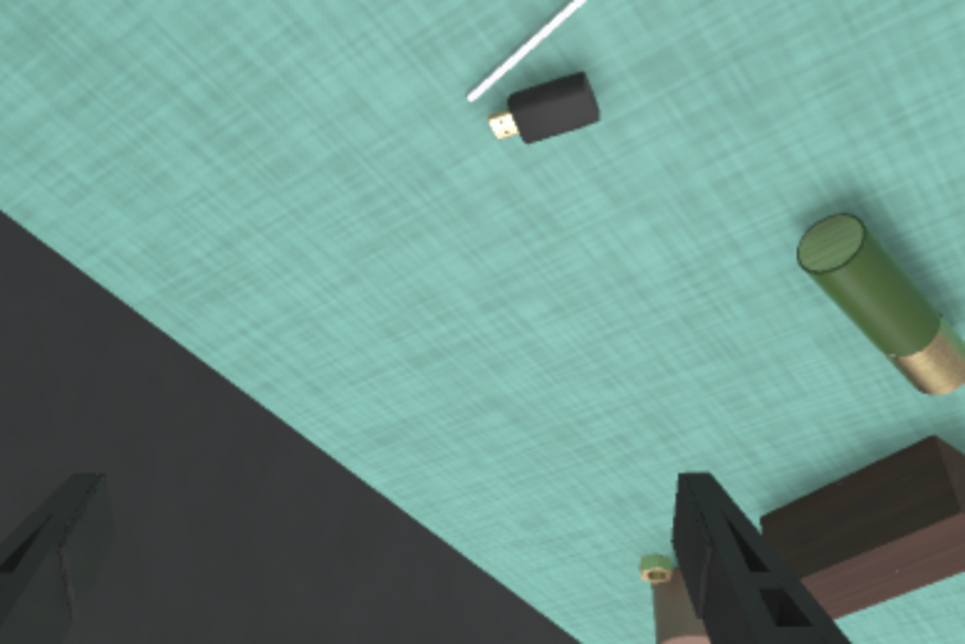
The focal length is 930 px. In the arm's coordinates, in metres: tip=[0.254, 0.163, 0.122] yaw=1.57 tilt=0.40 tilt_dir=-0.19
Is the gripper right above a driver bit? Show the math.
Driver bit: at (528, 43)
Spot straight below the gripper: (449, 100)
Offset right in the picture ≈ 0.020 m
Offset up in the picture ≈ 0.020 m
Picture right, in the arm's axes = (cos(yaw), sin(yaw)) = (cos(1.57), sin(1.57)) = (0.001, 1.000)
Picture up, in the arm's axes = (-sin(yaw), cos(yaw)) = (-1.000, 0.001)
Move = offset right * picture right + offset up * picture up = 0.020 * (0.001, 1.000) + 0.020 * (-1.000, 0.001) = (-0.020, 0.020) m
Target = tip + move = (0.254, 0.163) + (-0.020, 0.020) = (0.234, 0.183) m
Distance to move = sqrt((-0.020)^2 + 0.020^2) = 0.028 m
Lined up (within 0.02 m)? 0.028 >= 0.02, so no
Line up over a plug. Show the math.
Plug: at (548, 110)
Spot straight below the gripper: (449, 100)
Offset right in the picture ≈ 0.026 m
Offset up in the picture ≈ 0.004 m
Picture right, in the arm's axes = (cos(yaw), sin(yaw)) = (cos(1.57), sin(1.57)) = (0.001, 1.000)
Picture up, in the arm's axes = (-sin(yaw), cos(yaw)) = (-1.000, 0.001)
Move = offset right * picture right + offset up * picture up = 0.026 * (0.001, 1.000) + 0.004 * (-1.000, 0.001) = (-0.004, 0.026) m
Target = tip + move = (0.254, 0.163) + (-0.004, 0.026) = (0.250, 0.189) m
Distance to move = sqrt((-0.004)^2 + 0.026^2) = 0.026 m
Lined up to begin with (within 0.02 m)? 0.026 >= 0.02, so no
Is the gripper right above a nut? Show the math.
Nut: at (656, 568)
Spot straight below the gripper: (449, 100)
Offset right in the picture ≈ 0.092 m
Offset up in the picture ≈ -0.236 m
Picture right, in the arm's axes = (cos(yaw), sin(yaw)) = (cos(1.57), sin(1.57)) = (0.001, 1.000)
Picture up, in the arm's axes = (-sin(yaw), cos(yaw)) = (-1.000, 0.001)
Move = offset right * picture right + offset up * picture up = 0.092 * (0.001, 1.000) + (-0.236) * (-1.000, 0.001) = (0.236, 0.092) m
Target = tip + move = (0.254, 0.163) + (0.236, 0.092) = (0.490, 0.255) m
Distance to move = sqrt(0.236^2 + 0.092^2) = 0.253 m
Lined up (within 0.02 m)? 0.253 >= 0.02, so no
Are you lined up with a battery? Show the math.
Battery: at (884, 303)
Spot straight below the gripper: (449, 100)
Offset right in the picture ≈ 0.126 m
Offset up in the picture ≈ -0.048 m
Picture right, in the arm's axes = (cos(yaw), sin(yaw)) = (cos(1.57), sin(1.57)) = (0.001, 1.000)
Picture up, in the arm's axes = (-sin(yaw), cos(yaw)) = (-1.000, 0.001)
Move = offset right * picture right + offset up * picture up = 0.126 * (0.001, 1.000) + (-0.048) * (-1.000, 0.001) = (0.048, 0.126) m
Target = tip + move = (0.254, 0.163) + (0.048, 0.126) = (0.302, 0.289) m
Distance to move = sqrt(0.048^2 + 0.126^2) = 0.135 m
Lined up (within 0.02 m)? 0.135 >= 0.02, so no
